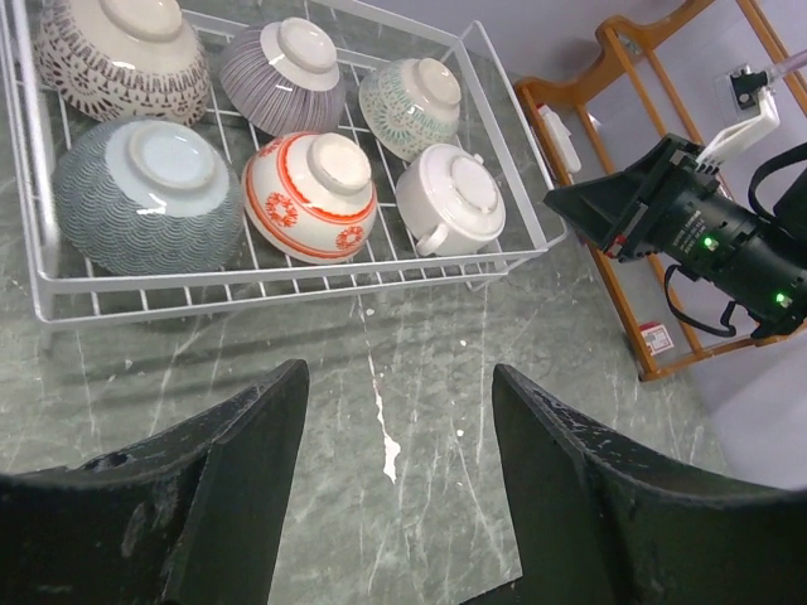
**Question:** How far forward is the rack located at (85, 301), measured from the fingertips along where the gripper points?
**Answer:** around 12.4 centimetres

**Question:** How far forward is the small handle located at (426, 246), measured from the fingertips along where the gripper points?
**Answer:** around 24.5 centimetres

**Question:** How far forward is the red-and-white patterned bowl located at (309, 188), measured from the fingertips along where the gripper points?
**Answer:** around 19.7 centimetres

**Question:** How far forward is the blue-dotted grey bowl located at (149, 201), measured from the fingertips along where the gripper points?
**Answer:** around 13.2 centimetres

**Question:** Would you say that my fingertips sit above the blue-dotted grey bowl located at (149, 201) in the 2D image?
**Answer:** nope

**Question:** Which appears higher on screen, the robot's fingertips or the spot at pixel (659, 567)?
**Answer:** the robot's fingertips

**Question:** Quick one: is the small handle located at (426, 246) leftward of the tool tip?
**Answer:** nope

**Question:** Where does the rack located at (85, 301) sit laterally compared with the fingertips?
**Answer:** 21.1 centimetres left

